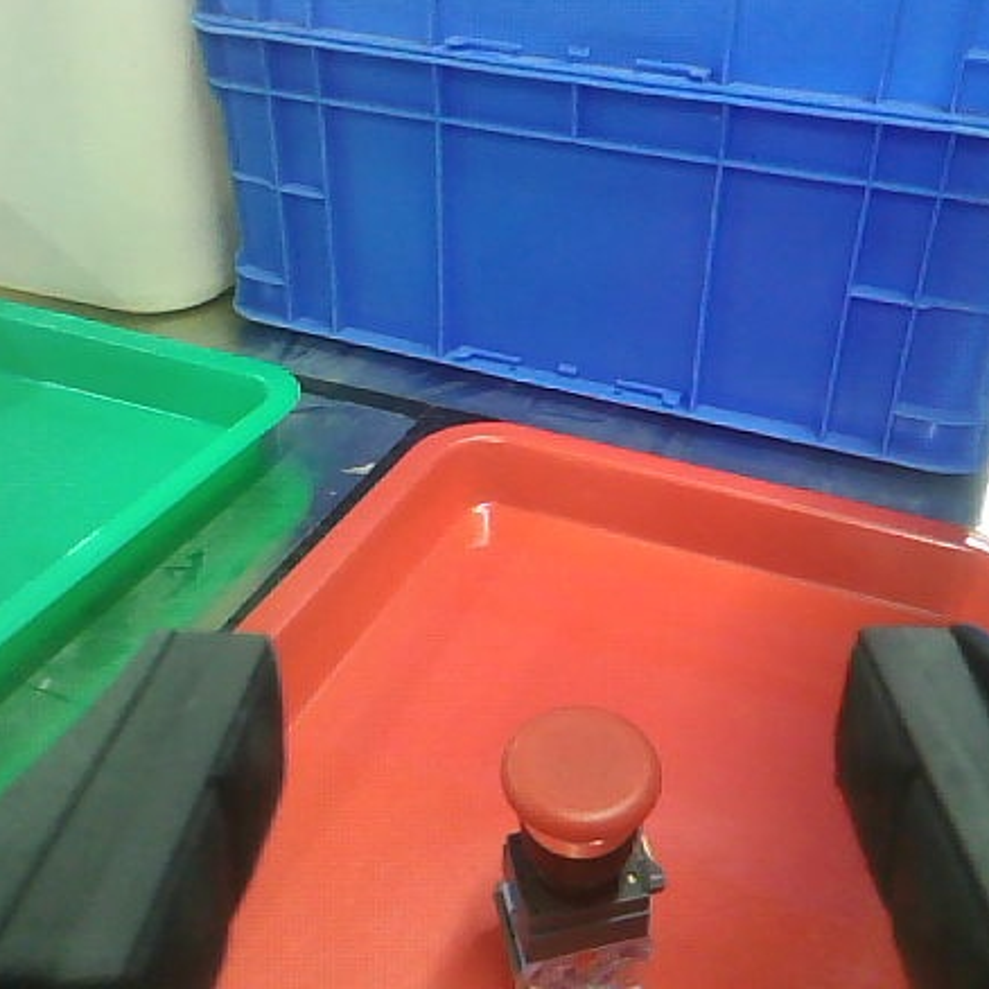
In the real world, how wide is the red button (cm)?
3.6 cm
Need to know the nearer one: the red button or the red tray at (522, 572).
the red button
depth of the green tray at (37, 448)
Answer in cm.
51.9 cm
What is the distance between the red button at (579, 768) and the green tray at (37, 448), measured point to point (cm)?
35.8 cm
